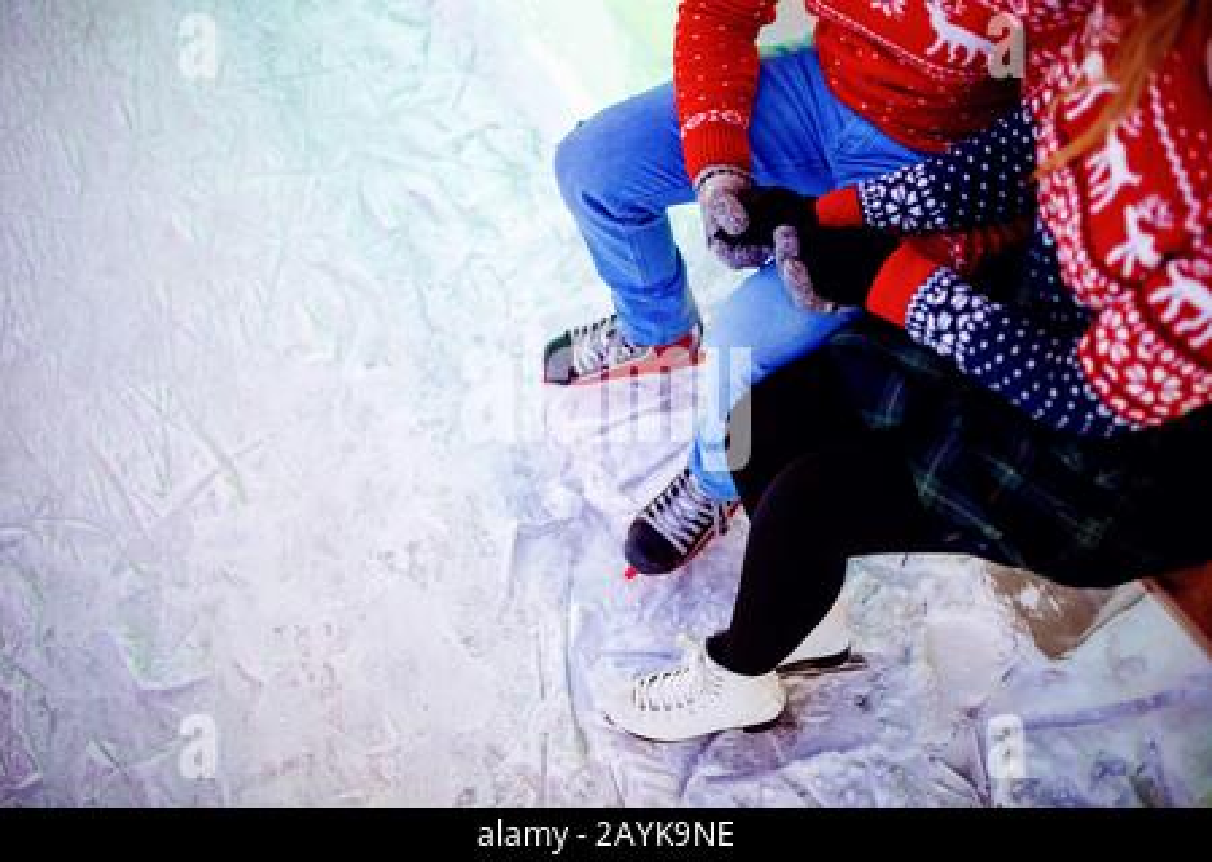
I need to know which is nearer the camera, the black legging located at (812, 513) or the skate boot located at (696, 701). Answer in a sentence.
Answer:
Of the black legging located at (812, 513) and the skate boot located at (696, 701), the one in front from the camera's view is the black legging.
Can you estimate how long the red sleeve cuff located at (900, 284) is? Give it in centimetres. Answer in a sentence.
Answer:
Physically, the red sleeve cuff located at (900, 284) is about 9 cm in length.
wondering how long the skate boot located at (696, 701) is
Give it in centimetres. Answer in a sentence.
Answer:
Taking its longest dimension, the skate boot located at (696, 701) measures about 27 cm.
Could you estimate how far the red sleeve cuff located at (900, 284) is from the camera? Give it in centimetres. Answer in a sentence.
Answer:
The red sleeve cuff located at (900, 284) lies at roughly 141 cm from the camera.
